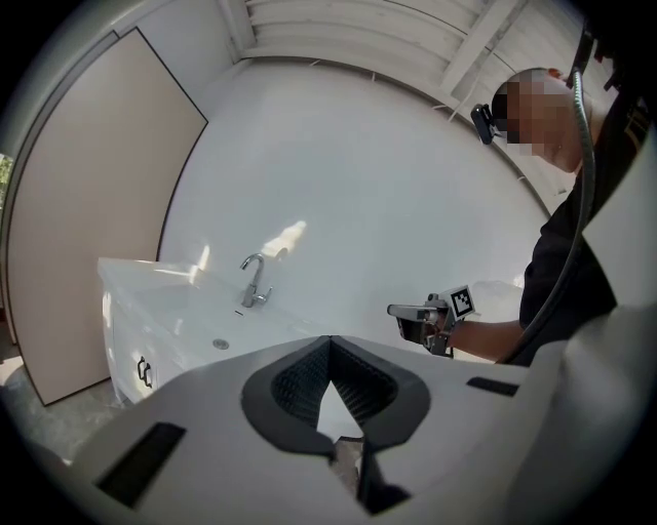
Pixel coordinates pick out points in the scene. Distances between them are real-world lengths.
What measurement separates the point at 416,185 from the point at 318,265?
755mm

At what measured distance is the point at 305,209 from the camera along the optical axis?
780 millimetres

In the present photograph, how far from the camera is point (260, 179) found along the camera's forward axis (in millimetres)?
776

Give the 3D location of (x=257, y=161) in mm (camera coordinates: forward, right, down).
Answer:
(779, -420, -596)

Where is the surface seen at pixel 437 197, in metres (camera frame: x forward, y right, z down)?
(0.816, 0.684, -0.406)

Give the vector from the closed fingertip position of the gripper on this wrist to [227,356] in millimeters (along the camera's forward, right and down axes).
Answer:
(231, -282, 203)

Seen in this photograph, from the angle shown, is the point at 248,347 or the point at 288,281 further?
the point at 288,281

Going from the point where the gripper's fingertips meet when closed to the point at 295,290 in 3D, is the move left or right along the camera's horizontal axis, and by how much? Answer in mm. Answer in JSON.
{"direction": "left", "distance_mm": 174}

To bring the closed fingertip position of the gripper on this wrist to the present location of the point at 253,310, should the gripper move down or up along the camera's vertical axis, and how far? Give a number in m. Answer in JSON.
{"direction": "down", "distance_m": 0.179}

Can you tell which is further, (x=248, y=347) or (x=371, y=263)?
(x=371, y=263)

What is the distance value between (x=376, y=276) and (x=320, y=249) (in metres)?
0.315

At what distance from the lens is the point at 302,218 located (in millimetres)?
777

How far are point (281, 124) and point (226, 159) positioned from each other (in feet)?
1.385

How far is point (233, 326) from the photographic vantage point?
0.497m

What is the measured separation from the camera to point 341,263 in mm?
775

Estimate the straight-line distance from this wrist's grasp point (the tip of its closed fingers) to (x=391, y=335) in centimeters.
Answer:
82.0

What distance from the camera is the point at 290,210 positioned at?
776mm

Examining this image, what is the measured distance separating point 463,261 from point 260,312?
1.216 m

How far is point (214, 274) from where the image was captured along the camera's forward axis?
0.747 m

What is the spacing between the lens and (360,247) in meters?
0.783

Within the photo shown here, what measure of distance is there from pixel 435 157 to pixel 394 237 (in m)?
0.712

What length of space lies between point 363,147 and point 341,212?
470 millimetres

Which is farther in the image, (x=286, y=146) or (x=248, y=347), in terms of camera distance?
(x=286, y=146)

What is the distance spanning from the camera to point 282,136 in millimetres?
793

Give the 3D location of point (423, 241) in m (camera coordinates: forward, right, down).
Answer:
(0.798, 0.538, -0.117)
